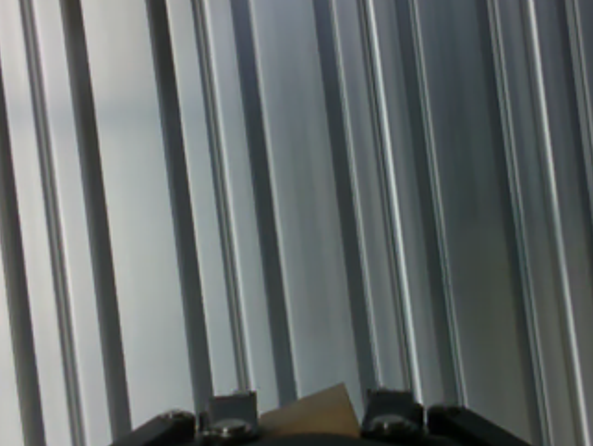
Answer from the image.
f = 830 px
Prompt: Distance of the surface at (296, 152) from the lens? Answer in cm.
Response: 40.2 centimetres.

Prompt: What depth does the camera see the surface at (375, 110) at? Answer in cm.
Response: 40.2 centimetres.

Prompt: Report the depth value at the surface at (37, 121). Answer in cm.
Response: 39.8 centimetres.

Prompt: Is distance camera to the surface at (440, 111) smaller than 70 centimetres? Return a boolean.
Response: True

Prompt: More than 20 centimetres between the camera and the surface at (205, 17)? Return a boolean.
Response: True

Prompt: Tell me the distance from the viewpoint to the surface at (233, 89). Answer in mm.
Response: 400 millimetres.

